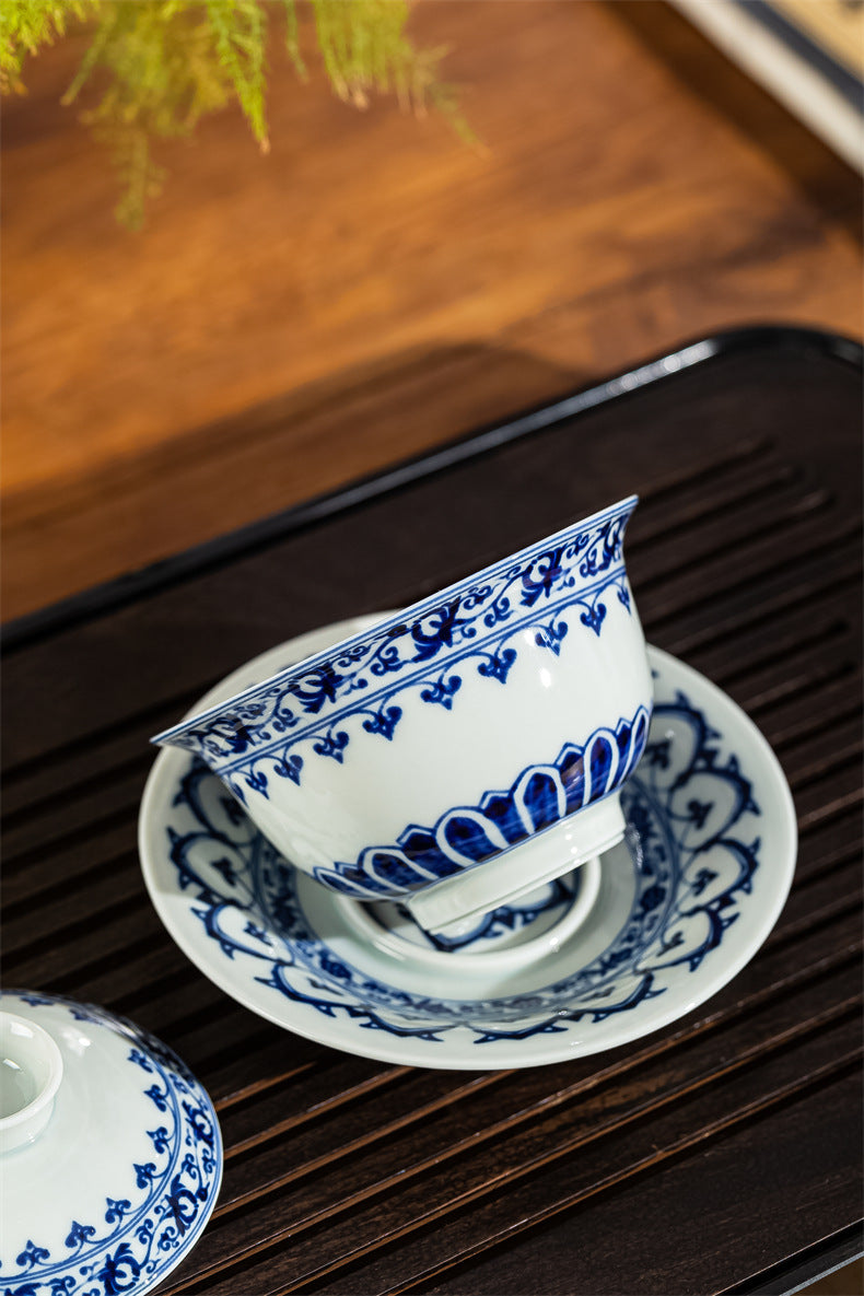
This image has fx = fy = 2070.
- What's the camera depth reading for the saucer rim at column 538, row 1043? Use centimeters. Just the number.
= 36.3
- Compare the depth of point column 57, row 743 and the gaiwan tea bowl at column 452, row 734. Which is farther?
= point column 57, row 743
- From the camera, how far is point column 672, row 511? Use centimeters. Just the number.
= 48.8
